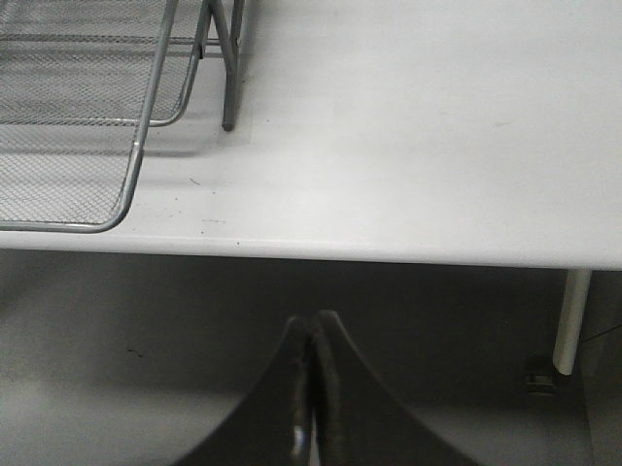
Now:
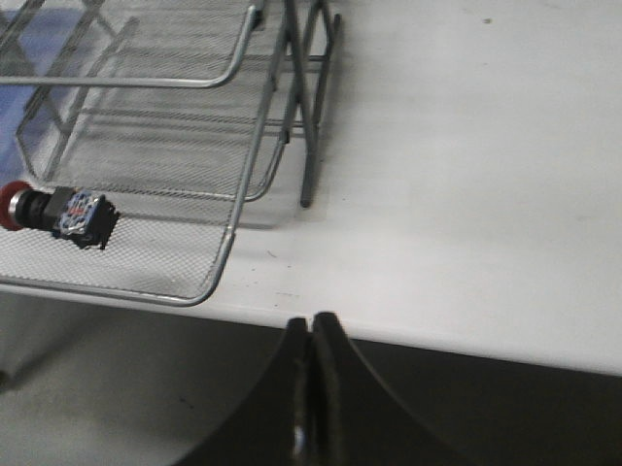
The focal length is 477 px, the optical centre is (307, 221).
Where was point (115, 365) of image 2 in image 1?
[57, 321]
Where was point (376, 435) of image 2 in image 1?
on the gripper
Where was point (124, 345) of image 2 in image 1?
[65, 300]
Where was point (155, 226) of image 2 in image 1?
[66, 160]
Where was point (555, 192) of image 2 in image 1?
[477, 102]
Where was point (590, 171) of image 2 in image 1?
[510, 79]
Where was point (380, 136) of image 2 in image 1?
[303, 53]
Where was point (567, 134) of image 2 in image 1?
[489, 43]
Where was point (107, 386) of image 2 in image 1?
[51, 343]
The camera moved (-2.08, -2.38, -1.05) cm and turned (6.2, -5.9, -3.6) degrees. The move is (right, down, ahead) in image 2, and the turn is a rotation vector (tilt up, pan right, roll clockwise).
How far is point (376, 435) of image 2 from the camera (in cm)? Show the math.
Same point in image 1: it moves with the camera, so can't triangulate
Depth by eye ≈ 6.5 cm
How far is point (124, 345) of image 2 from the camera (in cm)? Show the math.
Same point in image 1: (65, 300)
Lens distortion: small
Without the rotation = (65, 300) rotated by (-6.2, 5.9, 3.6) degrees = (114, 336)
Disparity in x = 114 − 124 = -10 px
Pixels from centre = 114 − 307 = -193 px
Depth = (focal length × move right − pixels from centre × move ahead) ÷ disparity = (477 × (-2.08) − (-193) × (-1.05)) ÷ (-10) = (-992.16 − 202.65) ÷ (-10) = -1194.81 ÷ (-10) = 119.5 cm
